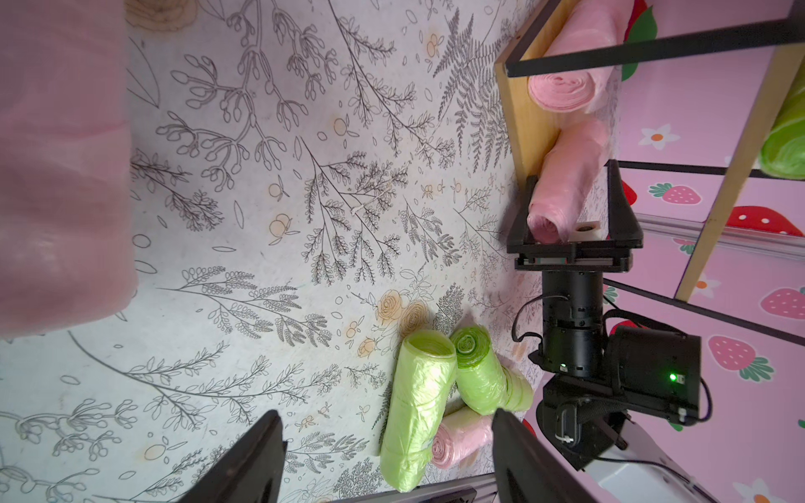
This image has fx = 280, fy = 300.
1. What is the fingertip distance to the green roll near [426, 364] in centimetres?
It measures 15.2 centimetres.
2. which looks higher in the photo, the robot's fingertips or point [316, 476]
In the photo, the robot's fingertips appear higher than point [316, 476].
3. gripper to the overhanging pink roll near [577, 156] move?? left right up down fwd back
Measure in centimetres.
The move is 19.7 centimetres right, 4.6 centimetres up and 25.1 centimetres forward.
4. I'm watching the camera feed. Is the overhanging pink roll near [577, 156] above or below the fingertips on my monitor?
The overhanging pink roll near [577, 156] appears above the fingertips in the picture.
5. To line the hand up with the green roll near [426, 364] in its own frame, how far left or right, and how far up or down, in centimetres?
Aligning the claw with the green roll near [426, 364] in the gripper's frame takes 2.9 centimetres right and 9.4 centimetres down.
